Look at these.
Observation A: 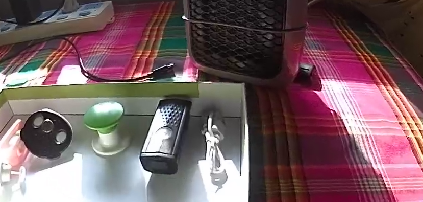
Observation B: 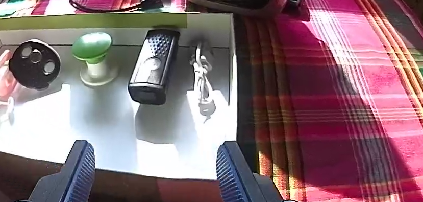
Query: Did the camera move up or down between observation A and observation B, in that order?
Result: down
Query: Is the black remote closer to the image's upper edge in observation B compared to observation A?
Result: yes
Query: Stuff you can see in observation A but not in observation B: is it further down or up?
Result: up
